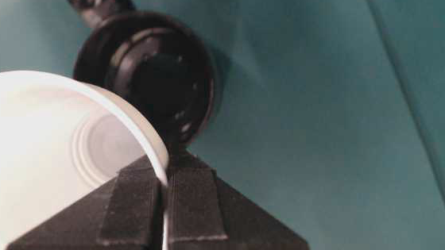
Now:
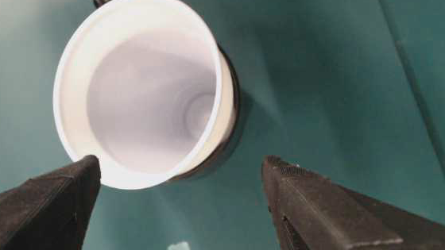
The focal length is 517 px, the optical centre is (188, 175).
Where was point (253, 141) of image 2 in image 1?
[232, 107]
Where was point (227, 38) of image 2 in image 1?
[200, 9]
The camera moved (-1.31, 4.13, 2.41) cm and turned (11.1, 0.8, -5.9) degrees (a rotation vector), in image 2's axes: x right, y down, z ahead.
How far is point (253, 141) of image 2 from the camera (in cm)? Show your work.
In image 1: (232, 107)
Lens distortion: small
Corrected for the turn = (232, 107) rotated by (-11.1, -0.8, 5.9) degrees = (226, 212)
Parallax in y = 212 - 141 = 71 px
Pixels from centre = 212 - 175 = 37 px
Depth = (focal length * move down - pixels from centre * move ahead) / parallax = (517 * 4.13 - 37 * 2.41) / 71 = (2135.21 - 89.17) / 71 = 2046.04 / 71 = 28.8 cm
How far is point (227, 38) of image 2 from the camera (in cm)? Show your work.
In image 1: (200, 9)
Lens distortion: small
Corrected for the turn = (200, 9) rotated by (-11.1, -0.8, 5.9) degrees = (204, 116)
Parallax in y = 116 - 38 = 78 px
Pixels from centre = 116 - 175 = -59 px
Depth = (focal length * move down - pixels from centre * move ahead) / parallax = (517 * 4.13 - (-59) * 2.41) / 78 = (2135.21 - (-142.19)) / 78 = 2277.4 / 78 = 29.2 cm
